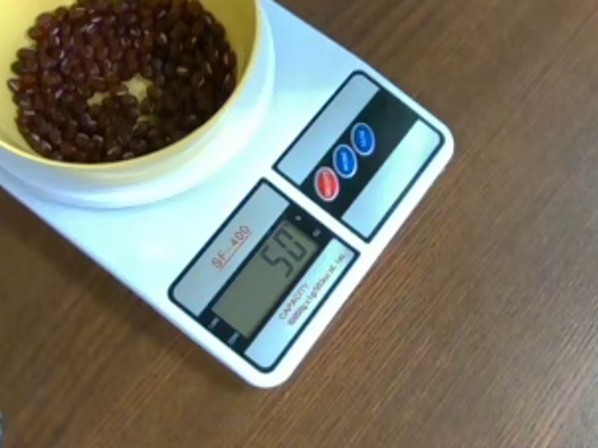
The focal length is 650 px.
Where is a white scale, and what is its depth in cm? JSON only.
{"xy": [244, 240], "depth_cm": 28.3}
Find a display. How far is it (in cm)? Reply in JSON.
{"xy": [284, 254], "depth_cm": 28.6}
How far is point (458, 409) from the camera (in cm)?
28.6
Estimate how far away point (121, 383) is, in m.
0.28
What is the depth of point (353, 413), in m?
0.28
